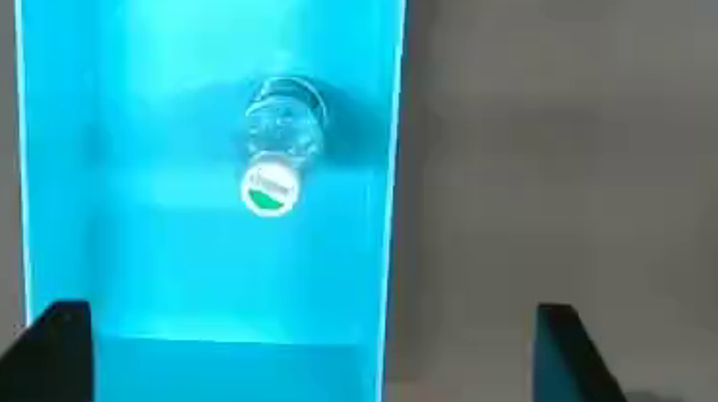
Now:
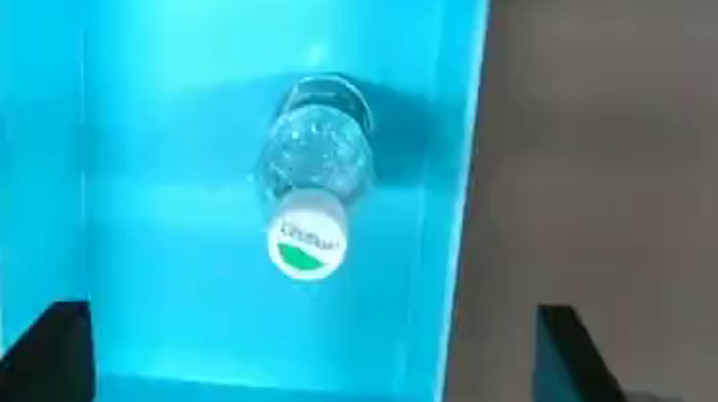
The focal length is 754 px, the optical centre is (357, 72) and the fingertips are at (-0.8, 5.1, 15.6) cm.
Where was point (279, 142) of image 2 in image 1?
[250, 123]
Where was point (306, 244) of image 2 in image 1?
[267, 189]
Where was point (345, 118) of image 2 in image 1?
[301, 106]
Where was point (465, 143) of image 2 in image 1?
[392, 127]
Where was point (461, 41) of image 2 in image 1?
[386, 45]
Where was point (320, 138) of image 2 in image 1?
[280, 119]
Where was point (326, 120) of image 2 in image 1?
[286, 106]
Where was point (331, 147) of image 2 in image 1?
[288, 127]
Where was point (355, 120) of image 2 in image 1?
[309, 108]
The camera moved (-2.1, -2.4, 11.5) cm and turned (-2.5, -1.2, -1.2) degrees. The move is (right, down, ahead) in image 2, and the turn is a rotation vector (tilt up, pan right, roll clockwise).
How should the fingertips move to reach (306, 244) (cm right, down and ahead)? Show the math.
Match in image 1: (267, 189)
Lens distortion: small
Without the rotation = (267, 189) rotated by (2.5, 1.2, 1.2) degrees = (281, 154)
Shift in y = 154 - 244 = -90 px
Pixels from centre = 154 - 72 = 82 px
Depth = (focal length · move down - pixels from centre · move ahead) / shift = (754 · (-2.4) - 82 · 11.5) / (-90) = (-1809.6 - 943) / (-90) = -2752.6 / (-90) = 30.6 cm
Right of the camera = (x - centre x) · depth / focal length = (306 - 357) · 30.6 / 754 = -2.1 cm
Down from the camera = (y - centre y) · depth / focal length = (244 - 72) · 30.6 / 754 = 7.0 cm
Offset = (right, down, depth) - fingertips = (-2.1, 7.0, 30.6) - (-0.8, 5.1, 15.6) = (-1.3, 1.9, 15.0) cm
Would closing now pinch that exact spot? no
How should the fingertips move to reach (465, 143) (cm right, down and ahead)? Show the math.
Match in image 1: (392, 127)
Lens distortion: small
Without the rotation = (392, 127) rotated by (2.5, 1.2, 1.2) degrees = (407, 95)
Shift in x = 407 - 465 = -58 px
Pixels from centre = 407 - 357 = 50 px
Depth = (focal length · move right - pixels from centre · move ahead) / shift = (754 · (-2.1) - 50 · 11.5) / (-58) = (-1583.4 - 575) / (-58) = -2158.4 / (-58) = 37.2 cm
Right of the camera = (x - centre x) · depth / focal length = (465 - 357) · 37.2 / 754 = 5.3 cm
Down from the camera = (y - centre y) · depth / focal length = (143 - 72) · 37.2 / 754 = 3.5 cm
Offset = (right, down, depth) - fingertips = (5.3, 3.5, 37.2) - (-0.8, 5.1, 15.6) = (6.1, -1.6, 21.6) cm
Would closing now pinch that exact spot? no
